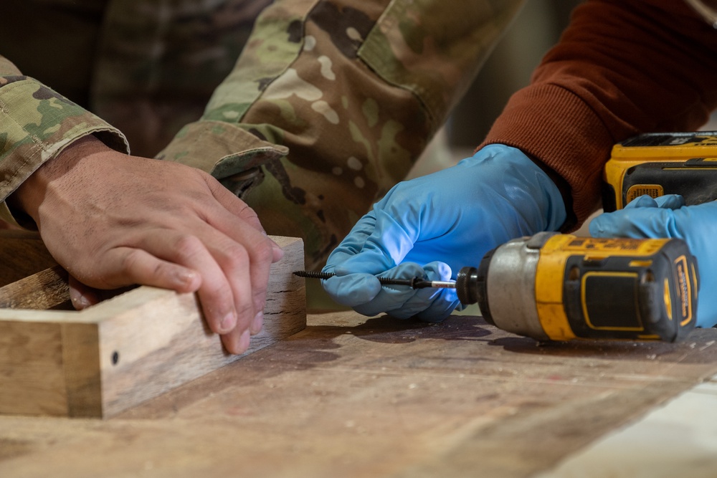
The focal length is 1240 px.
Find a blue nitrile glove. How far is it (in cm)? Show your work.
Pixel: (441, 231)
Edge pixels: (331, 295), (544, 173)
Apparent size = sqrt((544 - 331)^2 + (295 - 173)^2) = 245 px
Real size: about 14.0 cm
Depth = focal length * real size / apparent size = 1240 * 14.0 / 245 = 70.9 cm
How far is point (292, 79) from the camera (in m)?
0.828
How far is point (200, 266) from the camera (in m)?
0.588
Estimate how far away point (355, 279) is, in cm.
64.9
